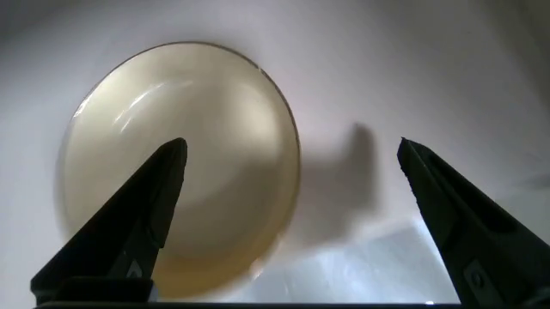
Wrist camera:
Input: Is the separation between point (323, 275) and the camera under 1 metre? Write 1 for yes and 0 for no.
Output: 1
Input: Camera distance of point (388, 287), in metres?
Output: The camera is 0.529 metres from point (388, 287).
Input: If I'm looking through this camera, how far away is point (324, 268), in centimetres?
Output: That's 55.6 centimetres.
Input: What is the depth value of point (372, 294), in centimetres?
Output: Looks like 53.3 centimetres.
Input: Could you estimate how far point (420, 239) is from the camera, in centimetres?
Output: Depth: 53.0 centimetres.
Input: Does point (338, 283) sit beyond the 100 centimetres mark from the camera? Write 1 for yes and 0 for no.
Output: 0
